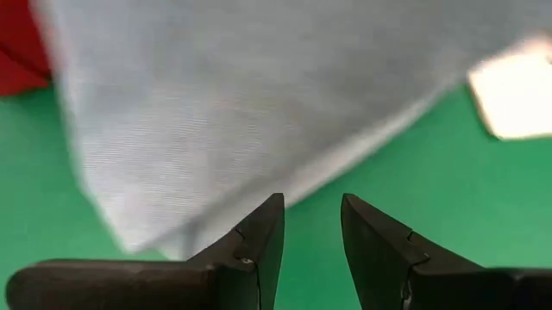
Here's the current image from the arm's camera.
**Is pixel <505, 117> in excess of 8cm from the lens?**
yes

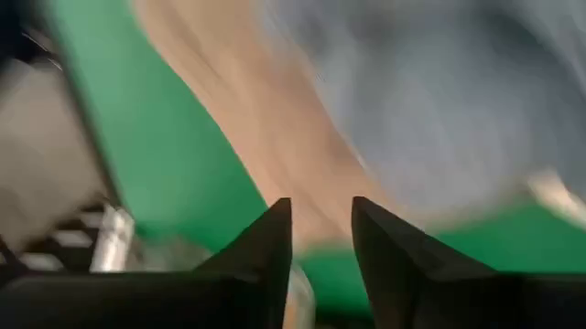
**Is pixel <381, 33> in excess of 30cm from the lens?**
no

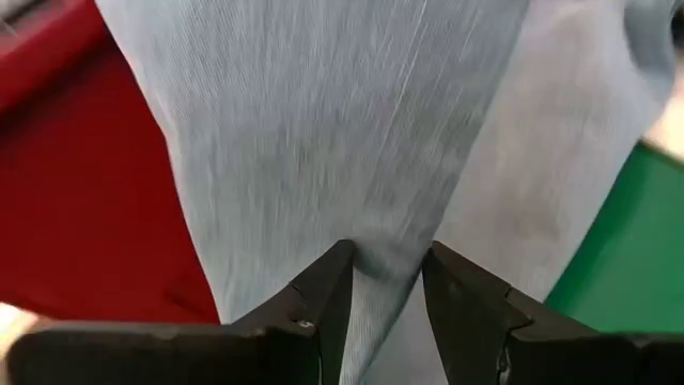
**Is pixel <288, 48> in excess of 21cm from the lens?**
no

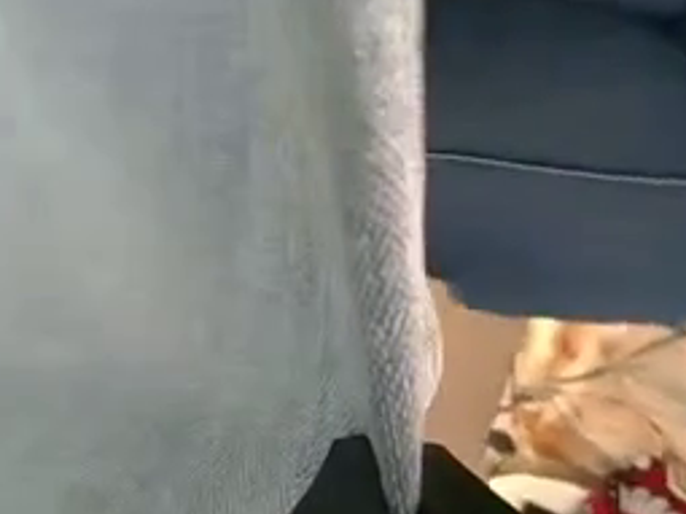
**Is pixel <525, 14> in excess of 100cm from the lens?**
no

